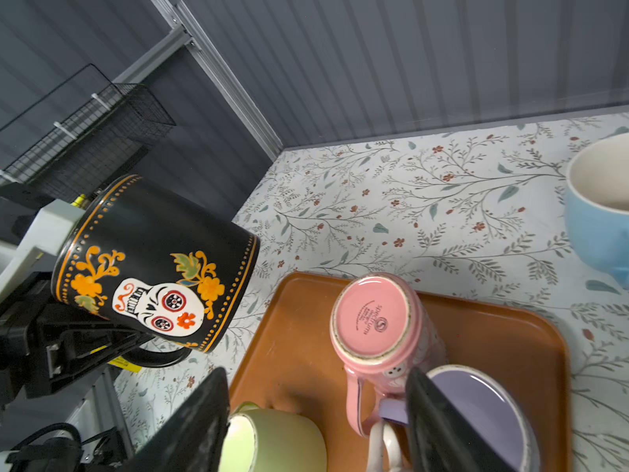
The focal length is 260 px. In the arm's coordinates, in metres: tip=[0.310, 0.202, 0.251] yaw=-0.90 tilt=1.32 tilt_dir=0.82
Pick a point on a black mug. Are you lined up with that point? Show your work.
Black mug: at (156, 264)
Going straight down, the gripper lands at: (445, 468)
Offset right in the picture ≈ -0.104 m
Offset up in the picture ≈ 0.078 m
Picture right, in the arm's axes = (cos(yaw), sin(yaw)) = (cos(-0.90), sin(-0.90)) = (0.622, -0.783)
Picture up, in the arm's axes = (-sin(yaw), cos(yaw)) = (0.783, 0.622)
Move = offset right × picture right + offset up × picture up = -0.104 × (0.622, -0.783) + 0.078 × (0.783, 0.622) = (-0.004, 0.130) m
Target = tip + move = (0.310, 0.202) + (-0.004, 0.130) = (0.306, 0.332) m
Distance to move = √((-0.004)² + 0.130²) = 0.130 m
Lined up (within 0.02 m)? 0.130 ≥ 0.02, so no
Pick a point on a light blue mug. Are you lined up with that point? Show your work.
Light blue mug: at (615, 236)
Going straight down, the gripper lands at: (445, 468)
Offset right in the picture ≈ 0.184 m
Offset up in the picture ≈ 0.113 m
Picture right, in the arm's axes = (cos(yaw), sin(yaw)) = (cos(-0.90), sin(-0.90)) = (0.622, -0.783)
Picture up, in the arm's axes = (-sin(yaw), cos(yaw)) = (0.783, 0.622)
Move = offset right × picture right + offset up × picture up = 0.184 × (0.622, -0.783) + 0.113 × (0.783, 0.622) = (0.203, -0.074) m
Target = tip + move = (0.310, 0.202) + (0.203, -0.074) = (0.513, 0.128) m
Distance to move = √(0.203² + (-0.074)²) = 0.216 m
Lined up (within 0.02 m)? 0.216 ≥ 0.02, so no
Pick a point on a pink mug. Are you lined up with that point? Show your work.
Pink mug: at (384, 336)
Going straight down, the gripper lands at: (445, 468)
Offset right in the picture ≈ -0.004 m
Offset up in the picture ≈ 0.068 m
Picture right, in the arm's axes = (cos(yaw), sin(yaw)) = (cos(-0.90), sin(-0.90)) = (0.622, -0.783)
Picture up, in the arm's axes = (-sin(yaw), cos(yaw)) = (0.783, 0.622)
Move = offset right × picture right + offset up × picture up = -0.004 × (0.622, -0.783) + 0.068 × (0.783, 0.622) = (0.051, 0.045) m
Target = tip + move = (0.310, 0.202) + (0.051, 0.045) = (0.361, 0.247) m
Distance to move = √(0.051² + 0.045²) = 0.068 m
Lined up (within 0.02 m)? 0.068 ≥ 0.02, so no
